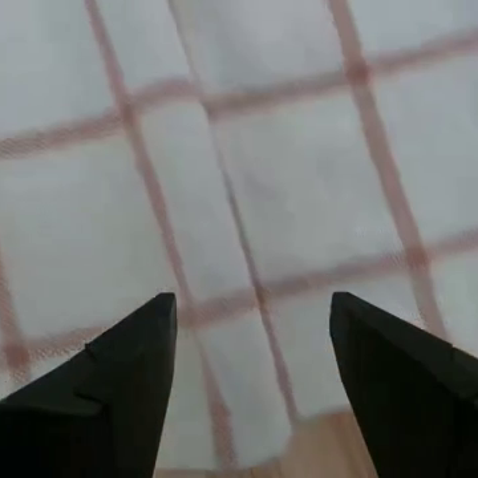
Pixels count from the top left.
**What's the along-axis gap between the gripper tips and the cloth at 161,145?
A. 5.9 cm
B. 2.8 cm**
A. 5.9 cm

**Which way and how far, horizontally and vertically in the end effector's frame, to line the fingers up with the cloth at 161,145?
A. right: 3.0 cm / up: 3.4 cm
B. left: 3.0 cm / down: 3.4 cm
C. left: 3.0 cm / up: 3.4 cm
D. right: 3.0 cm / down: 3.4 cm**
C. left: 3.0 cm / up: 3.4 cm

